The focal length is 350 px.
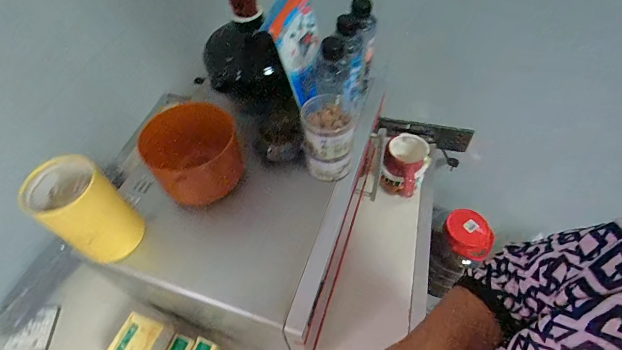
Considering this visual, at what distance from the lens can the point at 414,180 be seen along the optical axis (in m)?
0.825

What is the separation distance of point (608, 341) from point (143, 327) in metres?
0.627

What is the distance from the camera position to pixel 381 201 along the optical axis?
84.1 centimetres

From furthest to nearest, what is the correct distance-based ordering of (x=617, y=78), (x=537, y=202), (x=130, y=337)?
(x=537, y=202), (x=617, y=78), (x=130, y=337)

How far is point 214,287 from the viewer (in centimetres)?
63.2

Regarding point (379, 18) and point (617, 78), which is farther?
point (617, 78)

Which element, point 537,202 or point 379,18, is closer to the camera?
point 379,18

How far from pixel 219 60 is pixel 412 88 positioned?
0.462m

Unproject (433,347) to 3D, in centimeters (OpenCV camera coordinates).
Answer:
(10.2, 14.4, 29.4)

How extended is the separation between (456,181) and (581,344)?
937 mm

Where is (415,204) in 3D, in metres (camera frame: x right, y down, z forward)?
(0.249, 0.071, 0.839)

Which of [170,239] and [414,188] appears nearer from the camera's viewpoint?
[170,239]

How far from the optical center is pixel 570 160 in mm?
981

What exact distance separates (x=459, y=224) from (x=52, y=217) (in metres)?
0.991

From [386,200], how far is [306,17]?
0.459m

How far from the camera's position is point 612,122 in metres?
0.862

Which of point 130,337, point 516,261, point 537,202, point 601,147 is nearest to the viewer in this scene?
point 516,261

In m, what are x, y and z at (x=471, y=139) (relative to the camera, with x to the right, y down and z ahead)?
(0.441, -0.097, 0.970)

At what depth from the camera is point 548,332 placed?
0.240 meters

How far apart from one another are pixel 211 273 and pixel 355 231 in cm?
33.6

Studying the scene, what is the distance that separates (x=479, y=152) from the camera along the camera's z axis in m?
1.004

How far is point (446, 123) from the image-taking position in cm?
92.5

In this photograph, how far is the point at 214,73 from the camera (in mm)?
547
